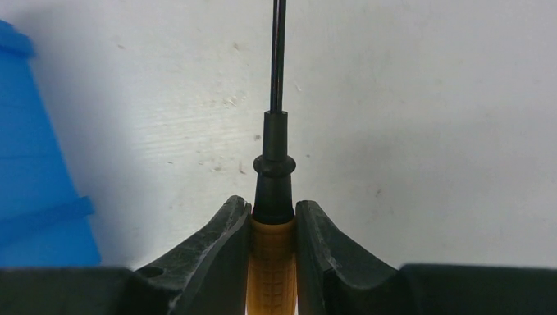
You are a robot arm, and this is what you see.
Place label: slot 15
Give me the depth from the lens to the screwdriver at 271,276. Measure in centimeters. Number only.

12.7

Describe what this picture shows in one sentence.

Two black gripper fingers hold a tool with an orange handle, a black collar and a thin dark shaft above a pale, speckled surface, with part of a blue object on the left.

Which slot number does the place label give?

Slot 15

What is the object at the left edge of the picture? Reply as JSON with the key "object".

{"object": "part of a smooth blue object with raised ridges"}

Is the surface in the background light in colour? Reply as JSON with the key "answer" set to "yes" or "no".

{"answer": "yes"}

